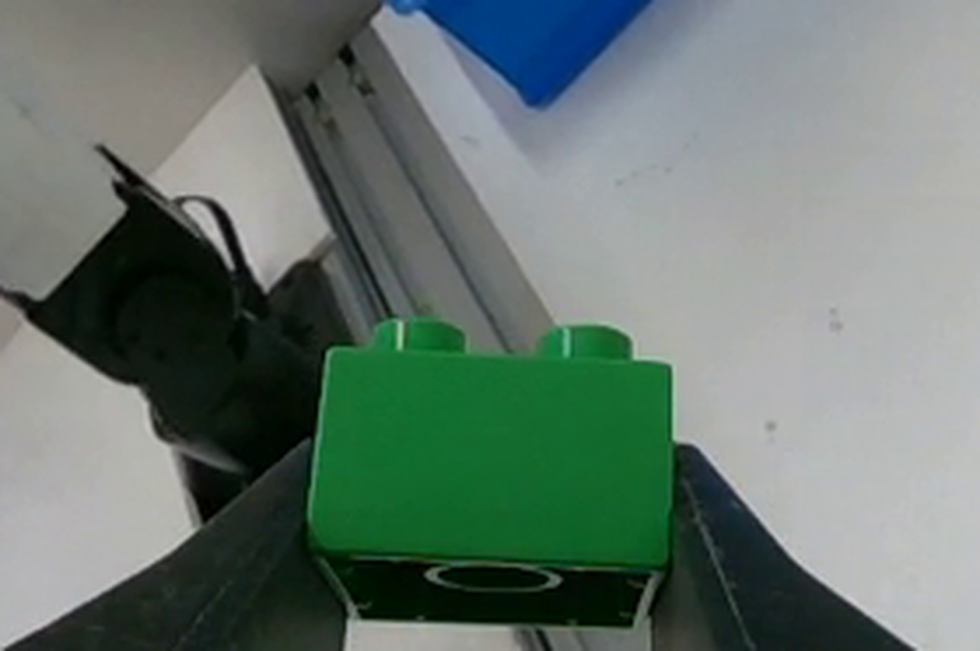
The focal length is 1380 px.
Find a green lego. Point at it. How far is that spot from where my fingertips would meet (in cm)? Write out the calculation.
Where the fingertips would meet: at (497, 475), depth ≈ 14.9 cm
Green lego: at (488, 484), depth ≈ 12.0 cm
Ahead = object depth - fingertip depth = 12.0 - 14.9 = -2.9 cm
Right of the fingertips ≈ 0.0 cm
Down from the fingertips ≈ -0.3 cm
Total distance = sqrt(ahead^2 + right^2 + down^2) = sqrt((-2.9)^2 + 0.0^2 + (-0.3)^2) = 2.9 cm
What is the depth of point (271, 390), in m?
0.544
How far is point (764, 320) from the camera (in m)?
0.466
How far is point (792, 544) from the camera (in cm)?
41.8
